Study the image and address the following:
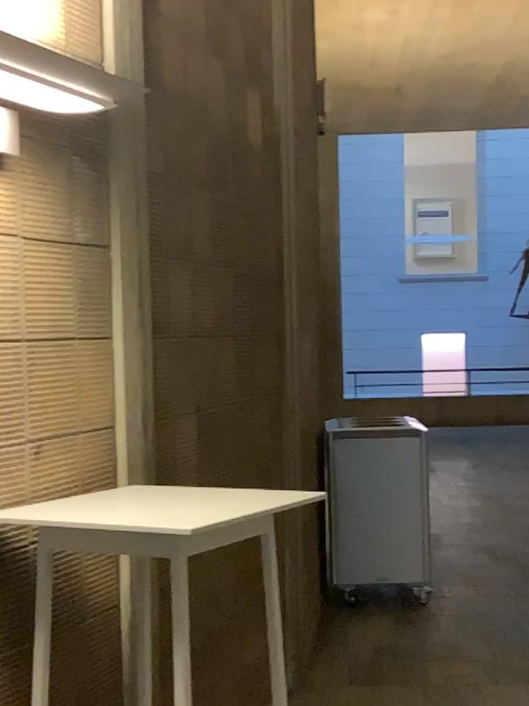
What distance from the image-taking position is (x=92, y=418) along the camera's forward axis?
3433mm

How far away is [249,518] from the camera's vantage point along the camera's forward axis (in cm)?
289

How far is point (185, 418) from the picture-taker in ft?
13.8

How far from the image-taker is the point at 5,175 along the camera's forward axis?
299 centimetres

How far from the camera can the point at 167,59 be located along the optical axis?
13.6ft

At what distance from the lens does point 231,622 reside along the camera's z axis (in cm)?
442

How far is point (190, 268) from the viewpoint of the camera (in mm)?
4286

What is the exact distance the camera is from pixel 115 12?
3465 millimetres
